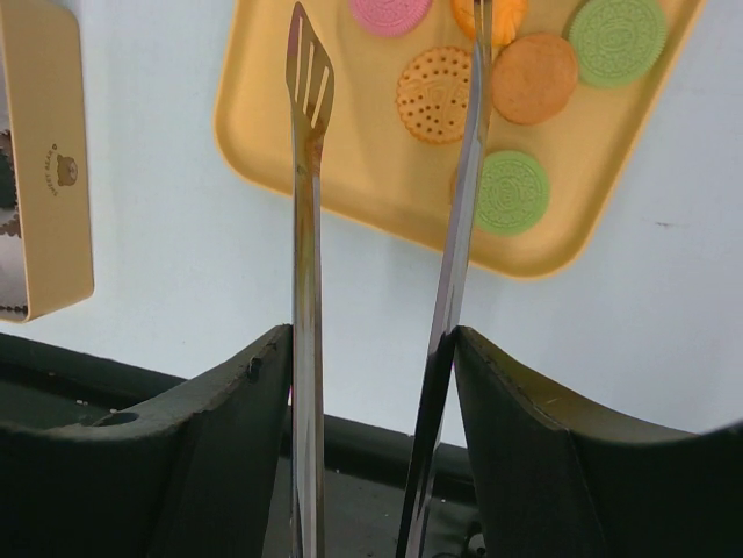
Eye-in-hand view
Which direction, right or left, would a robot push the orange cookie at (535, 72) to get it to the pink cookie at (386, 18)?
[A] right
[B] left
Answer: [B]
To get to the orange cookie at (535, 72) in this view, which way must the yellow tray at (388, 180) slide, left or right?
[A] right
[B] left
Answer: [A]
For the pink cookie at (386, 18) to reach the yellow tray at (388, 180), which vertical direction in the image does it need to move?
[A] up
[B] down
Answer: [B]
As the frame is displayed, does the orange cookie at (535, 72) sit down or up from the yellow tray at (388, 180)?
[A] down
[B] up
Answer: [B]
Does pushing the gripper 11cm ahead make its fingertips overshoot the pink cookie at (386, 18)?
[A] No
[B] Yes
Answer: [A]
